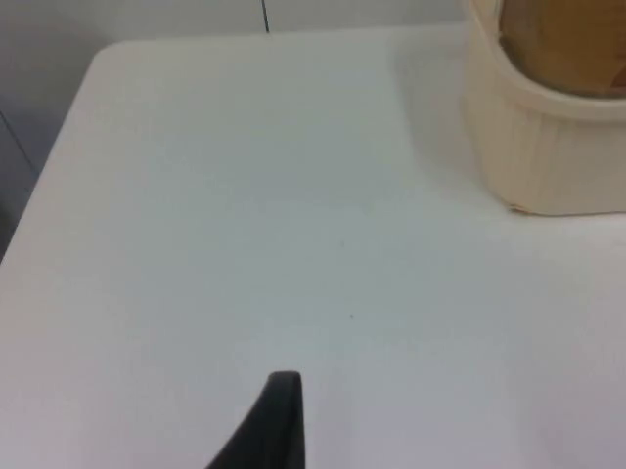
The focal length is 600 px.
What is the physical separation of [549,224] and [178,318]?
0.318 m

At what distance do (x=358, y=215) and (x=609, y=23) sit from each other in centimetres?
24.0

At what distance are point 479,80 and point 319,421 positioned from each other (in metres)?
0.322

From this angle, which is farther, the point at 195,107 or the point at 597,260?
the point at 195,107

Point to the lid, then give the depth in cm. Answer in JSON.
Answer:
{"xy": [567, 40], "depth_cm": 44.4}

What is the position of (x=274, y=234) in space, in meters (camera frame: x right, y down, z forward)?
(-0.037, -0.009, 0.525)

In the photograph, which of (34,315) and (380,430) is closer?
(380,430)

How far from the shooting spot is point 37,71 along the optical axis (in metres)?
0.807

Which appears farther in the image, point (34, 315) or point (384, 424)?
point (34, 315)

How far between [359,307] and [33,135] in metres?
0.656

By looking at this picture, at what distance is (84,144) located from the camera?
629 millimetres

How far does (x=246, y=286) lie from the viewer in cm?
48.7

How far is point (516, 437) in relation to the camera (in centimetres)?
39.1

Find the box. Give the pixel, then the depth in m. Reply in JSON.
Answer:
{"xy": [548, 146], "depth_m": 0.462}

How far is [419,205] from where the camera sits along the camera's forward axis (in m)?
0.537

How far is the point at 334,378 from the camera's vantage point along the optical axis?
1.399 ft

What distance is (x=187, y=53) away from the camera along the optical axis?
2.421 feet

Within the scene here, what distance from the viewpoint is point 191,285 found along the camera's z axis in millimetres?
491

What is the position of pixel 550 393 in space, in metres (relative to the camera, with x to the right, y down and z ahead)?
(0.158, 0.100, 0.410)
